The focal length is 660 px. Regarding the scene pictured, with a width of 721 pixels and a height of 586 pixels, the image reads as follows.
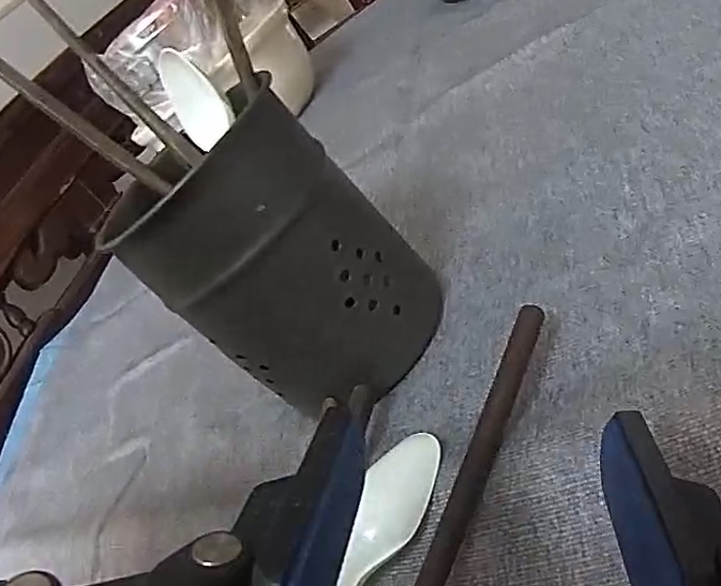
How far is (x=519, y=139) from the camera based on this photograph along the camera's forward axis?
0.278 m

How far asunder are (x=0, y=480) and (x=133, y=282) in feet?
0.675

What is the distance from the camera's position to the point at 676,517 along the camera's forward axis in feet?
0.261

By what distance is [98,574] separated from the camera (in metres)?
0.276

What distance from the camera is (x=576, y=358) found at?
177 mm

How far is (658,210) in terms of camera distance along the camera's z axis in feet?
0.625

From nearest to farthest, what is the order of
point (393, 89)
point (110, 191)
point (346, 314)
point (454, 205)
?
point (346, 314) < point (454, 205) < point (393, 89) < point (110, 191)

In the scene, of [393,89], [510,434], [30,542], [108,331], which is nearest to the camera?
[510,434]

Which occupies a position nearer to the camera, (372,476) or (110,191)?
(372,476)

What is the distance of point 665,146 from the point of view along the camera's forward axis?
0.208 meters

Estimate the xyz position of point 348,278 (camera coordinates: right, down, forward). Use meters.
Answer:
(-0.004, -0.005, 0.206)

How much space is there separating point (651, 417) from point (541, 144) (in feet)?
0.487

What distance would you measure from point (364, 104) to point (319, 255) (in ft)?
0.909

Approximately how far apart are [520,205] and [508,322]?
2.32 inches

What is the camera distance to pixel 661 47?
0.251 meters

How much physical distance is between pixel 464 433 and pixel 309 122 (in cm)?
37.2

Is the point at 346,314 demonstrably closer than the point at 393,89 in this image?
Yes

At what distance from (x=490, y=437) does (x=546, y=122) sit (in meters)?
0.155

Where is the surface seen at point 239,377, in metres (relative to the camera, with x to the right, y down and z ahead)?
(-0.058, 0.040, 0.306)

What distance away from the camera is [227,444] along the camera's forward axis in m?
0.273

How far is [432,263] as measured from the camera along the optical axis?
10.17 inches

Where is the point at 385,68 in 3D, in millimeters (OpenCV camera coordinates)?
(16, -171, 482)

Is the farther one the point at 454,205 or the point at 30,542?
the point at 30,542
